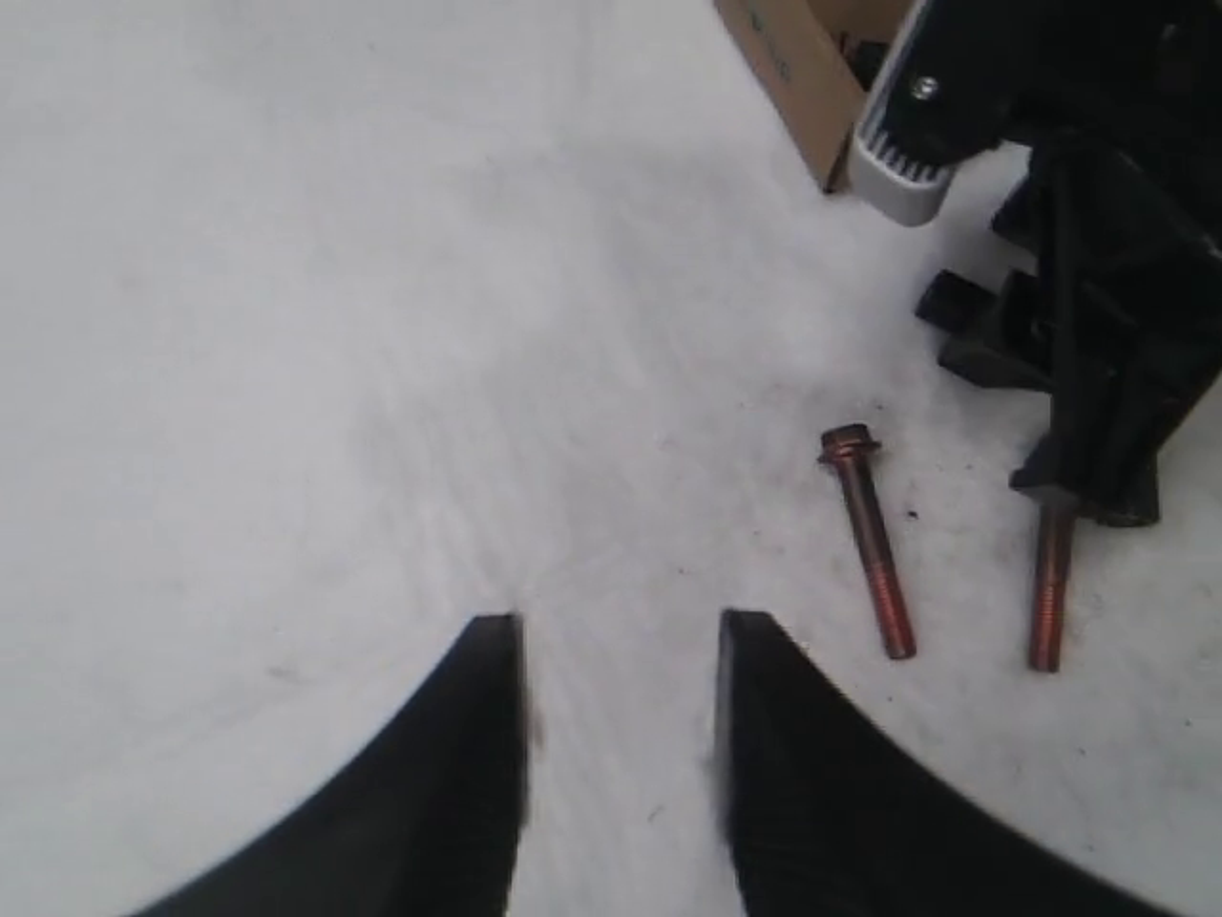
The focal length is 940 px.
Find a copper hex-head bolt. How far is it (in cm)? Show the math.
Position in the image: (850, 444)
Endpoints: (844, 426), (886, 653)
Span in the image = √((886 − 844)² + (653 − 426)²) = 231 px
Real span ≈ 7.2 cm
Depth = focal length × real span ÷ span in the image = 940 × 7.2 ÷ 231 = 29.3 cm
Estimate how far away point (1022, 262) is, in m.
0.332
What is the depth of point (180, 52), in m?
0.340
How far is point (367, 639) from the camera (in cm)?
29.4
